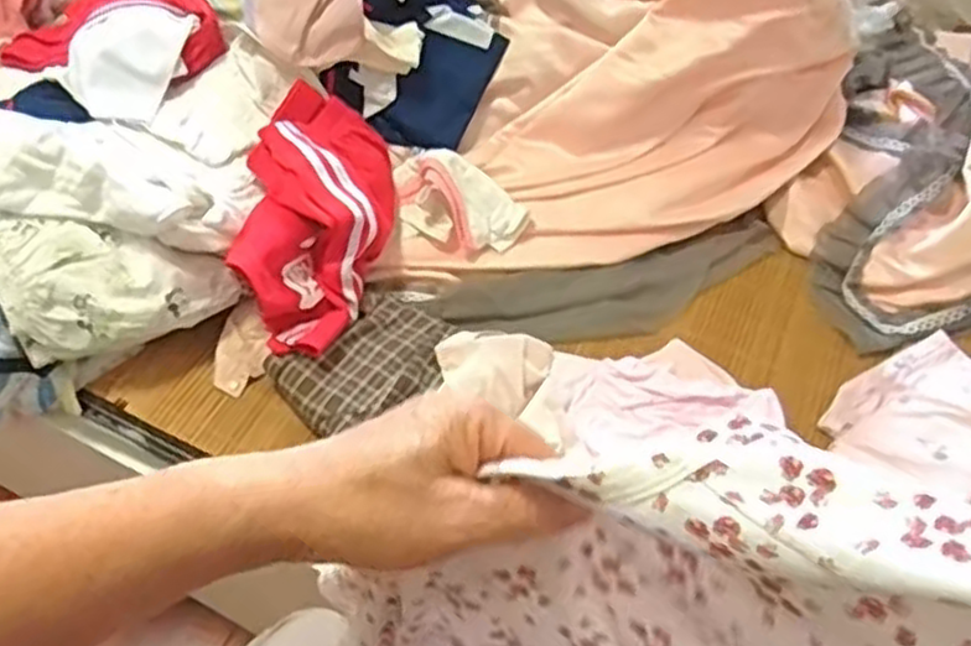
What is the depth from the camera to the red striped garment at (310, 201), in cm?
88.0
